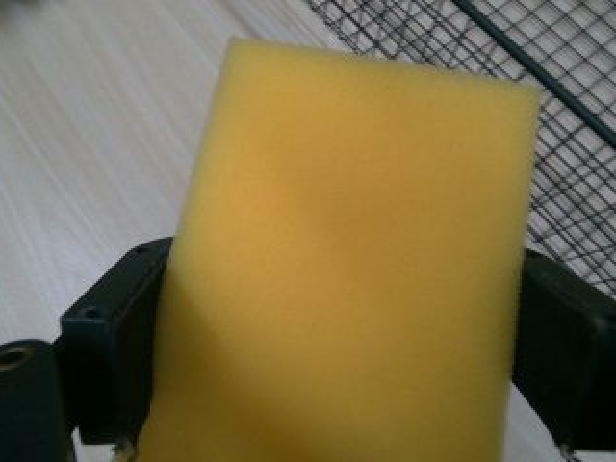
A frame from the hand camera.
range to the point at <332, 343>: 0.076 metres
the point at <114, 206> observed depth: 0.209 metres
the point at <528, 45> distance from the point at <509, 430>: 0.195 metres
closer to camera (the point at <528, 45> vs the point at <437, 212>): the point at <437, 212>
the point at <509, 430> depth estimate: 0.180 metres
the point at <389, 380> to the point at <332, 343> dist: 0.012 metres
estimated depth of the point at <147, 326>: 0.075 metres
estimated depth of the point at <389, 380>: 0.076 metres
